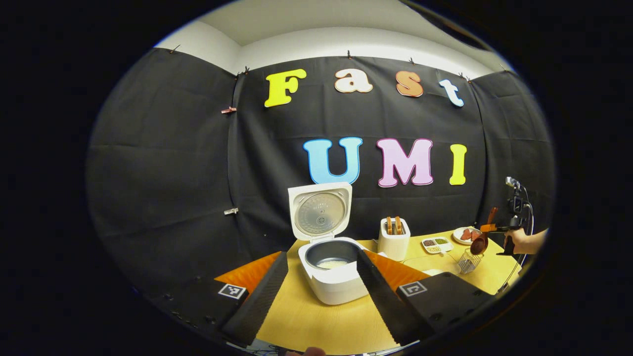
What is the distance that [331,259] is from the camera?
0.580m

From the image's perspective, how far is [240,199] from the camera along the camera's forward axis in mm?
949

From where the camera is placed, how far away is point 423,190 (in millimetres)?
792

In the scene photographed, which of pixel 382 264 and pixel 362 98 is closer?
pixel 382 264

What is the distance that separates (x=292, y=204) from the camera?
53.5 cm

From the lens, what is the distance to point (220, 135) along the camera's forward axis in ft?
2.767

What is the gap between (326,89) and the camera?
831 mm

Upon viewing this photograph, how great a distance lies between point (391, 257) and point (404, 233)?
5.10 inches

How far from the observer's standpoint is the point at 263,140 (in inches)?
36.31

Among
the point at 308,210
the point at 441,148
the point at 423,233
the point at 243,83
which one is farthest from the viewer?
the point at 243,83

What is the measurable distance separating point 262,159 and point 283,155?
0.134 meters

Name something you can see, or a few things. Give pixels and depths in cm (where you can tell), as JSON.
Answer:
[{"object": "yellow table", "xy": [316, 321]}, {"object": "rice cooker", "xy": [330, 247], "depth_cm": 58.9}, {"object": "small wire basket", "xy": [467, 262]}, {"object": "spoon", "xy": [482, 240]}]

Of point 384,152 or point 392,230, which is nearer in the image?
point 392,230

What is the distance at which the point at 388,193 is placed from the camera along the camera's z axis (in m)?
0.839

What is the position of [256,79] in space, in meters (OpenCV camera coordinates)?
(-0.444, -0.857, 0.885)

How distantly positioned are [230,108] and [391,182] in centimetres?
117.7

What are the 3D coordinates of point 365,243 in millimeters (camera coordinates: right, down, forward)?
(269, 386, 767)

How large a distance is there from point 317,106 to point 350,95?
0.721ft
